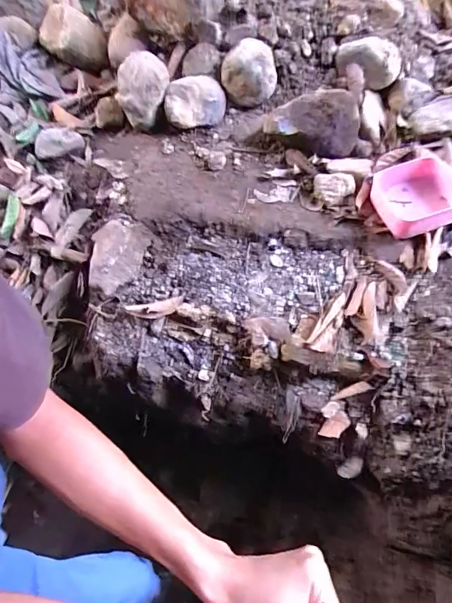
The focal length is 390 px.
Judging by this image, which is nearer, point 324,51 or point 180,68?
point 324,51

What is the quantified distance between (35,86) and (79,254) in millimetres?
418

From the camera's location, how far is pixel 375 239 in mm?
661

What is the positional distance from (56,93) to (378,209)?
0.723 m

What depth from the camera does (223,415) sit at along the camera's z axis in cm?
69.1

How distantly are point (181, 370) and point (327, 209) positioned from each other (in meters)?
0.383

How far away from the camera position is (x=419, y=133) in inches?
28.09

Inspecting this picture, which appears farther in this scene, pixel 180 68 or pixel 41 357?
pixel 180 68

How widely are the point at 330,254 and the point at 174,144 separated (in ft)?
1.243

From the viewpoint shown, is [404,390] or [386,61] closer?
[404,390]

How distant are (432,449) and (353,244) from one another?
0.338 metres

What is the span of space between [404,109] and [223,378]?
0.621 meters

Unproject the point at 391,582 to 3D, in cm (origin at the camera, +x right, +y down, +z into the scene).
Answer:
(34.8, 59.1, 81.9)

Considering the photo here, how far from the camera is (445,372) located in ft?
1.829

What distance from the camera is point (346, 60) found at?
75.5cm

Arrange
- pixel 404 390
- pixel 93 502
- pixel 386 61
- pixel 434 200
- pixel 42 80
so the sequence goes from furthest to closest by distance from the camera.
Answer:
1. pixel 42 80
2. pixel 386 61
3. pixel 434 200
4. pixel 404 390
5. pixel 93 502

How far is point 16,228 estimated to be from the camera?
76.7cm

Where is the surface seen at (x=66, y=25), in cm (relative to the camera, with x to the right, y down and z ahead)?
(-34.4, -59.6, 83.9)

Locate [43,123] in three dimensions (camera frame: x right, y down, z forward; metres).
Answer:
(-0.384, -0.375, 0.818)

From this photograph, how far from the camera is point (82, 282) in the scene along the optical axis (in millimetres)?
761

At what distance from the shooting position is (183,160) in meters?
0.753

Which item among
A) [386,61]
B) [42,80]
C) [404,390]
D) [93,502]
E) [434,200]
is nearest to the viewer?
[93,502]

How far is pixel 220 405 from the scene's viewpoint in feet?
2.266
